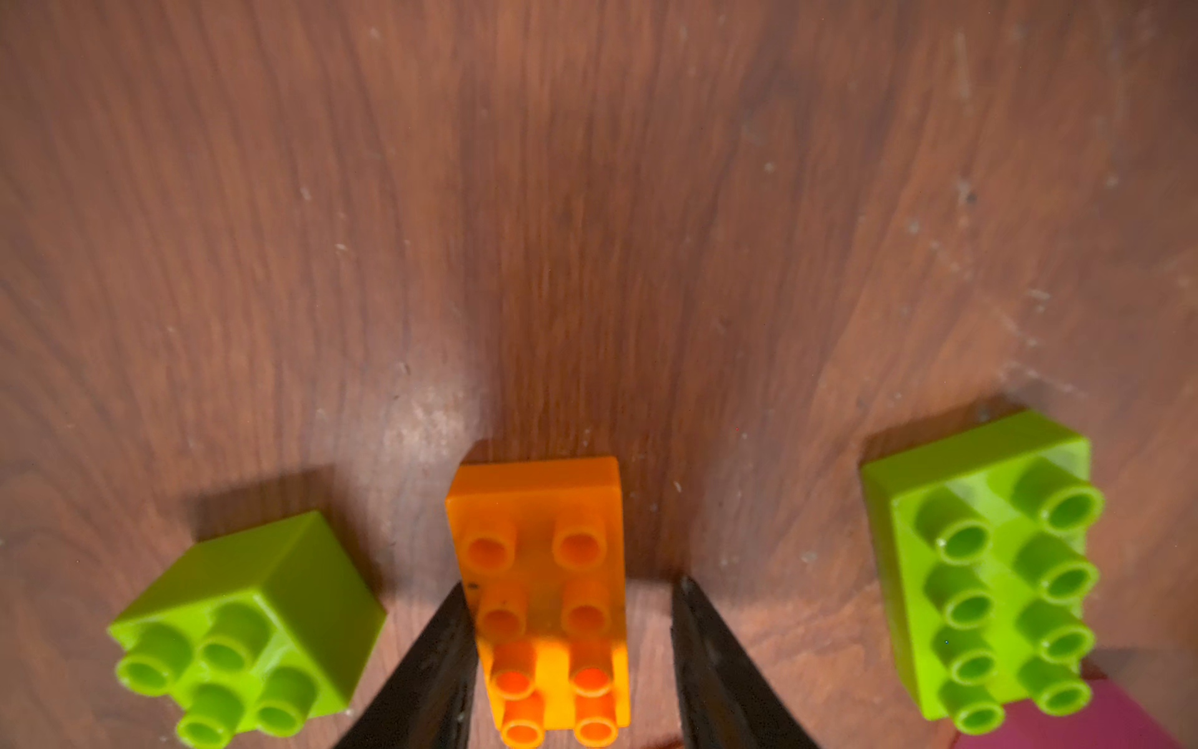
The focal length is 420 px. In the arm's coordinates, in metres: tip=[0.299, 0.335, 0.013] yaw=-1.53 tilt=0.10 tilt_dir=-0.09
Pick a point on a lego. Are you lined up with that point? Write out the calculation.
Lego: at (541, 550)
Where the gripper would land: (583, 607)
Gap right in the picture: about -0.008 m
Gap up in the picture: about 0.024 m
Picture right, in the arm's axes = (cos(yaw), sin(yaw)) = (cos(-1.53), sin(-1.53)) = (0.041, -0.999)
Picture up, in the arm's axes = (-sin(yaw), cos(yaw)) = (0.999, 0.041)
Move = gap right * picture right + gap up * picture up = -0.008 * (0.041, -0.999) + 0.024 * (0.999, 0.041) = (0.024, 0.009) m
Goal = tip + move = (0.299, 0.335) + (0.024, 0.009) = (0.323, 0.344) m
Length of the move = sqrt(0.024^2 + 0.009^2) = 0.026 m
Lined up (within 0.02 m)? 0.026 >= 0.02, so no
